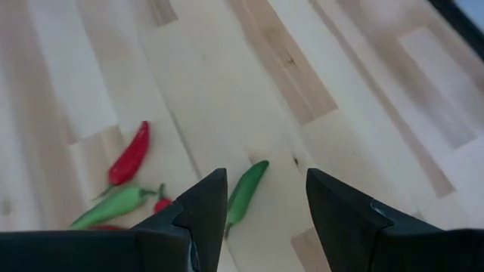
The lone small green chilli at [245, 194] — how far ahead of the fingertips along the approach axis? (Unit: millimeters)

60mm

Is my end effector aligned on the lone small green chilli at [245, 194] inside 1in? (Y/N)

N

